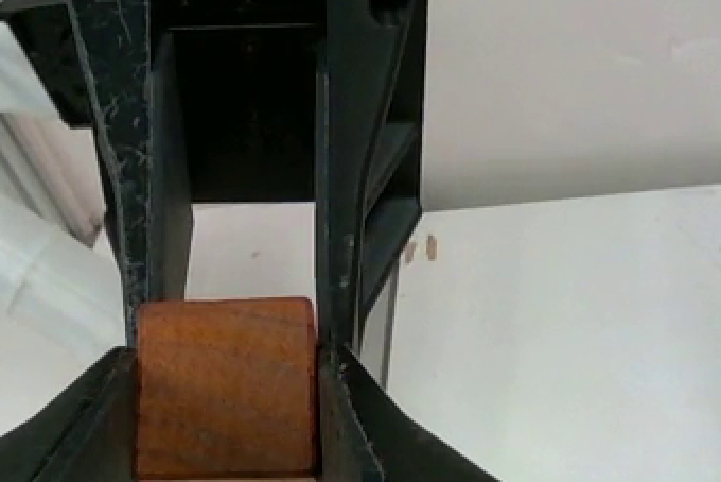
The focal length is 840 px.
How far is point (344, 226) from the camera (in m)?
0.165
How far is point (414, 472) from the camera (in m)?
0.086
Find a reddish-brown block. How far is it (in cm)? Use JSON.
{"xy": [225, 366], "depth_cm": 14.0}
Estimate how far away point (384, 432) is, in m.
0.099
